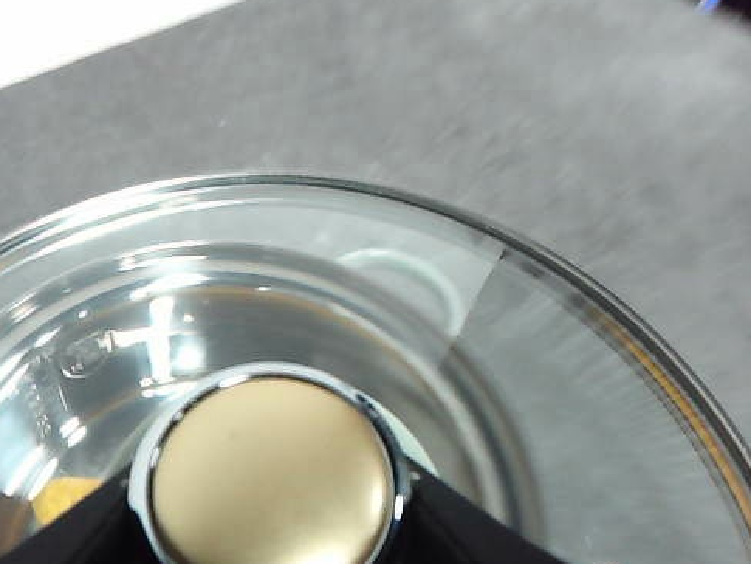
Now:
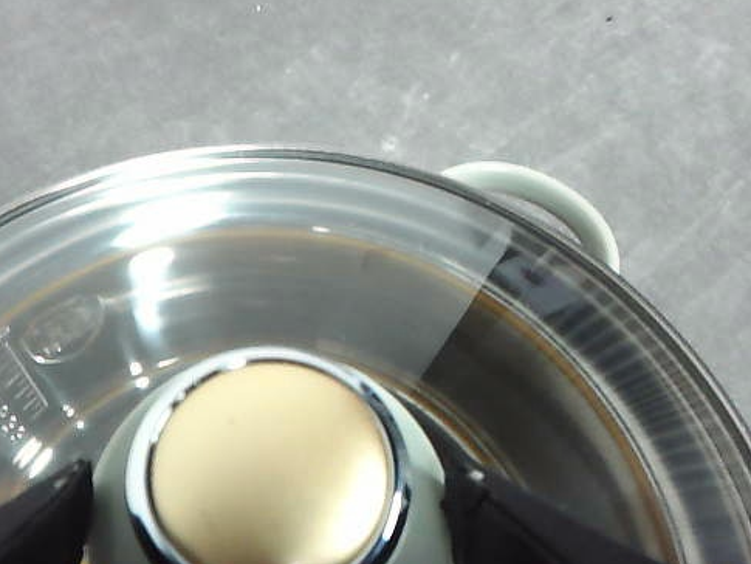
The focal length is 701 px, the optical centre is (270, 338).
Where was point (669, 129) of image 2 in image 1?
[534, 225]
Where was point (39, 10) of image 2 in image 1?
[47, 116]
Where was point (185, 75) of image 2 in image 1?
[164, 171]
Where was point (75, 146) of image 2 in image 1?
hidden
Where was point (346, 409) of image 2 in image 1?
moved
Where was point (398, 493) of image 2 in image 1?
moved
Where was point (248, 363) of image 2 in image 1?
moved
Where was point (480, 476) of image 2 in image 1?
on the gripper
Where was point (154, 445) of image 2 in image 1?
moved
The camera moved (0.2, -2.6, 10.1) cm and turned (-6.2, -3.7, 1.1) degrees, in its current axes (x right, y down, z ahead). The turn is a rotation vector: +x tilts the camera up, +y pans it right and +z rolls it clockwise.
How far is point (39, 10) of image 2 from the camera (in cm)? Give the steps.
In image 1: (47, 116)
Lens distortion: small
Without the rotation = (47, 116) rotated by (6.2, 3.7, -1.1) degrees = (83, 38)
Shift in x = 83 − 39 = 44 px
Pixels from centre = 83 − 270 = -187 px
Depth = (focal length × move right − pixels from centre × move ahead) ÷ shift = (701 × 0.2 − (-187) × 10.1) ÷ 44 = (140.2 − (-1888.7)) ÷ 44 = 2028.9 ÷ 44 = 46.1 cm
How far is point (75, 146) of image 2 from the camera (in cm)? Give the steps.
In image 1: hidden, so can't triangulate
Estimated depth ≈ 40.0 cm
